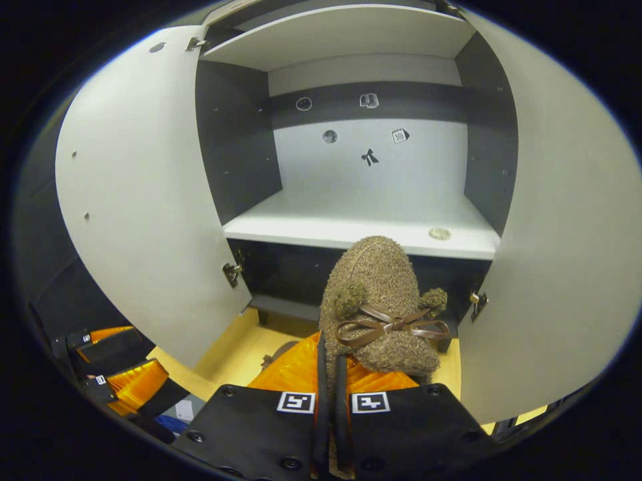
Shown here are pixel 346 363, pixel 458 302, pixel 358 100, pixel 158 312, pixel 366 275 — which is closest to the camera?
pixel 346 363

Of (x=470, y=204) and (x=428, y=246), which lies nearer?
(x=428, y=246)

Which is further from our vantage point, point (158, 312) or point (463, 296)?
point (463, 296)

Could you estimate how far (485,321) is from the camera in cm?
21.0

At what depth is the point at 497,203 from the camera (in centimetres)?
24.3

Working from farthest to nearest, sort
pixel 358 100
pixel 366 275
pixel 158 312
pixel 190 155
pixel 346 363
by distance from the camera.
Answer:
pixel 358 100, pixel 190 155, pixel 158 312, pixel 366 275, pixel 346 363

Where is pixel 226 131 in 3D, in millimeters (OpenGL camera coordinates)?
(-201, 260, -358)

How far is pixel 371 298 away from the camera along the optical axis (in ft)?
0.398

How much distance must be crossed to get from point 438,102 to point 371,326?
540 mm

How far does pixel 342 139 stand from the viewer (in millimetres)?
479

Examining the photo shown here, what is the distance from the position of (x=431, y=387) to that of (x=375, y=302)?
0.225 ft

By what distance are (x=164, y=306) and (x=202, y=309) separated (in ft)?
0.278

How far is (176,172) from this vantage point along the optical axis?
0.262 meters

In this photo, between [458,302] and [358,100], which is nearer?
[458,302]

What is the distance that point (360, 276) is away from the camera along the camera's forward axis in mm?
131

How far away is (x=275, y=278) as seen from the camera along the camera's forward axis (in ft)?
1.672

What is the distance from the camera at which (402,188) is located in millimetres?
496

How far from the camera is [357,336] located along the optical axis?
105 millimetres

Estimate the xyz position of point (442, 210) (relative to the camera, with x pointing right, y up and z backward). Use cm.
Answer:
(23.2, 6.8, -35.6)

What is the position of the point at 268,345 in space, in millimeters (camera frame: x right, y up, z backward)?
(-130, -286, -443)

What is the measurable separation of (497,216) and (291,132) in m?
0.528

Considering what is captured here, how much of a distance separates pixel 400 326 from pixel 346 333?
0.105 ft
